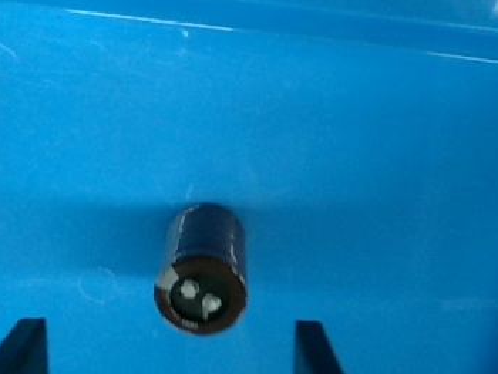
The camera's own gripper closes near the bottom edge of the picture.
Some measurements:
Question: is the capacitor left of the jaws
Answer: no

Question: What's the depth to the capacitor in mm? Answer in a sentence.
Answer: From the viewpoint of this photo, the capacitor is 171 millimetres away.

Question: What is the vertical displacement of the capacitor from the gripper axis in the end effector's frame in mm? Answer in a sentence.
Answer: For the arm to point straight at the capacitor, its up/down shift in the gripper's own frame is 26 millimetres up.

